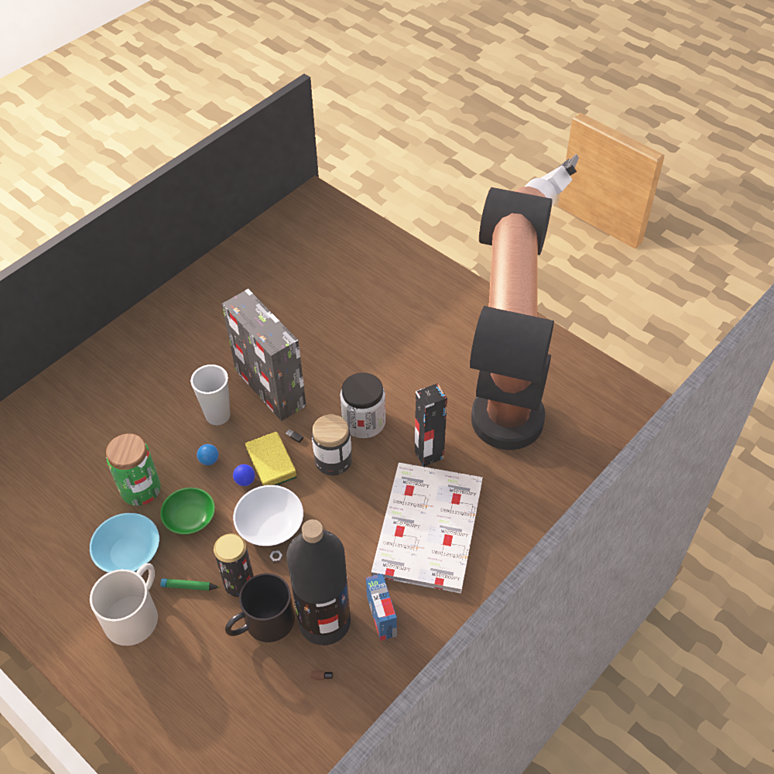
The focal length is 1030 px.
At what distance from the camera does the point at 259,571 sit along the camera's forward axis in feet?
5.910

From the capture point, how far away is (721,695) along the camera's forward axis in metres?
2.325

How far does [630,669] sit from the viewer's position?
7.757 feet

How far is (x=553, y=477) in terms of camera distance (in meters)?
1.913

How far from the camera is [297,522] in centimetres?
183.9

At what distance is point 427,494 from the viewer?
187.5 cm

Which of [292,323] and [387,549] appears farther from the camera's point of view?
[292,323]

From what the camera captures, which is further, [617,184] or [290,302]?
[617,184]

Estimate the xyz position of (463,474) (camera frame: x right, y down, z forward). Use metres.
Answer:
(0.140, 0.162, 1.899)

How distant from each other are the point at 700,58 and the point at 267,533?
2.785 meters

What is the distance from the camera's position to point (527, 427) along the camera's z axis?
1.940 meters

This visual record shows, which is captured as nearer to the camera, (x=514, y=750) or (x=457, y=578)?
(x=457, y=578)

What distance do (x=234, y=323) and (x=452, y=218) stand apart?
1.507 metres

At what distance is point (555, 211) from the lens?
3.293 m

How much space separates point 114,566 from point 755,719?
4.740 feet

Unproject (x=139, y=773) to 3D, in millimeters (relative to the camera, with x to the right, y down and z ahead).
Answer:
(-382, 596, 1592)

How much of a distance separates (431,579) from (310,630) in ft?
0.754

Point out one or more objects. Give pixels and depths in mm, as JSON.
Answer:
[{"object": "book", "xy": [428, 528], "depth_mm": 1831}, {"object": "mug", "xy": [265, 604], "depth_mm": 1758}]
